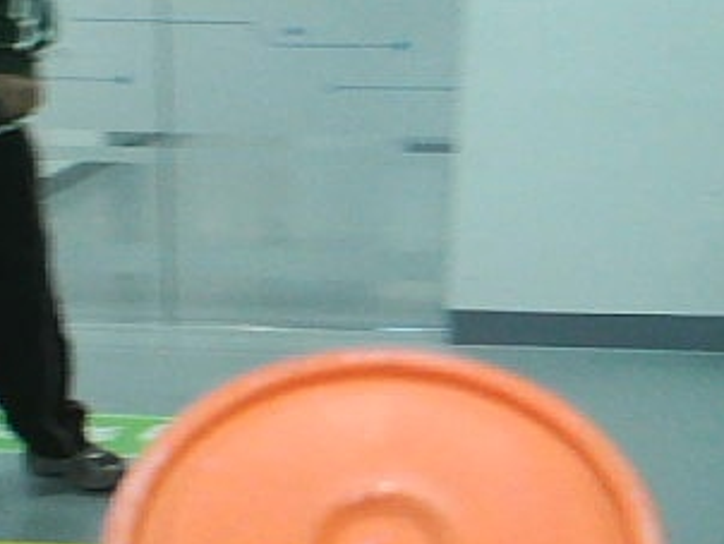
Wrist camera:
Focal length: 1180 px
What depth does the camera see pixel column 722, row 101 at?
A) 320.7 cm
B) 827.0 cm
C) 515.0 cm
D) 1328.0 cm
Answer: A) 320.7 cm
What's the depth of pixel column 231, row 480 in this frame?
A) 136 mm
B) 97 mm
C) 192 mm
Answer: B) 97 mm
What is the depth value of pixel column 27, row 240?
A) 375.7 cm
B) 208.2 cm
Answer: B) 208.2 cm
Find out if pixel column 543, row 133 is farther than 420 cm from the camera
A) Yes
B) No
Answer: B) No
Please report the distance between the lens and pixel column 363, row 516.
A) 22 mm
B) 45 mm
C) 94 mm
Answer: C) 94 mm
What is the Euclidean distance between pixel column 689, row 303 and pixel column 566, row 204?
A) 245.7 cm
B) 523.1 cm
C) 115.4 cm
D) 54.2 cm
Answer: D) 54.2 cm
